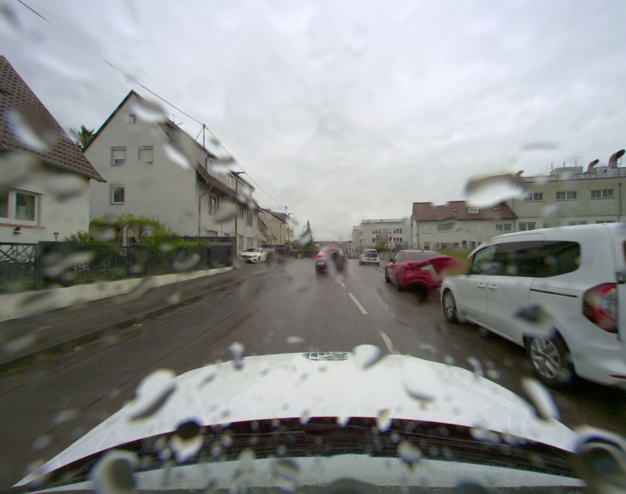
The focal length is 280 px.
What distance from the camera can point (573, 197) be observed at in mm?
44107

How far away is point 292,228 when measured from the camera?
62.9 m

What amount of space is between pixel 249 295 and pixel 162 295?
2.60 metres

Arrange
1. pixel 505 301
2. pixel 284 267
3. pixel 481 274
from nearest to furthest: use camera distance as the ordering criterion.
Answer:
pixel 505 301, pixel 481 274, pixel 284 267

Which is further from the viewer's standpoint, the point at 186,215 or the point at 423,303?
the point at 186,215

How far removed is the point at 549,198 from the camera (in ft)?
148

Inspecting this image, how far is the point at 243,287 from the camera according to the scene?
1157 cm

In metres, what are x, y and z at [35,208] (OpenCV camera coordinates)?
(-9.97, -1.37, 10.40)

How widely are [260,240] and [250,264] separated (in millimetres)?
21094

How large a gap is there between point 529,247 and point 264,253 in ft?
82.6

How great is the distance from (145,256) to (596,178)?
61382 mm

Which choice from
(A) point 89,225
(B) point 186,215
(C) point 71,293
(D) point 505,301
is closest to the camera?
(D) point 505,301

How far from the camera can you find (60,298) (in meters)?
6.88

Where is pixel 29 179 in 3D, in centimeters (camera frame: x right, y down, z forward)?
(-988, -233, 1011)

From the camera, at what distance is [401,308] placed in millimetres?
9072

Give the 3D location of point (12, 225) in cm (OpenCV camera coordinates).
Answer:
(-987, -70, 955)

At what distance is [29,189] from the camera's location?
33.0 feet

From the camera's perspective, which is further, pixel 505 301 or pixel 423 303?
pixel 423 303

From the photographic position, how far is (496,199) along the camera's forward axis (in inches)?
2033

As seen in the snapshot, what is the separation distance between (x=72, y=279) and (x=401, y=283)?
9.32m

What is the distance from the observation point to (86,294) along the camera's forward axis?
7.56m

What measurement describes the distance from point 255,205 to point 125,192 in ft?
48.9

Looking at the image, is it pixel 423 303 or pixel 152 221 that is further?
pixel 152 221
